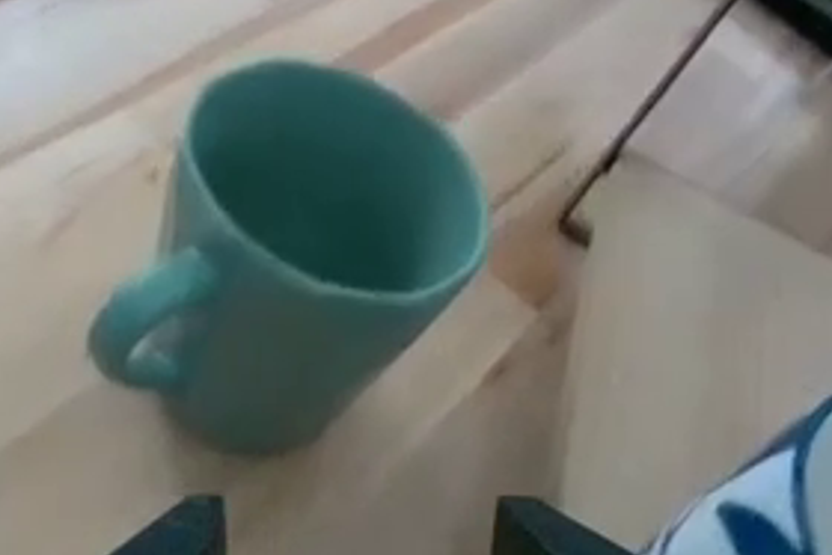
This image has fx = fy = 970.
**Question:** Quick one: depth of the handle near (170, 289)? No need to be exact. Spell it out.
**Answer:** Nine inches.

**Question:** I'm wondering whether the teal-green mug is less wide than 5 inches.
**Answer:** Yep.

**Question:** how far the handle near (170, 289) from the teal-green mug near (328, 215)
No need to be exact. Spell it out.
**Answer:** Four inches.

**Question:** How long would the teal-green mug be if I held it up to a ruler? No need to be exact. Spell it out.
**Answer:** Five inches.

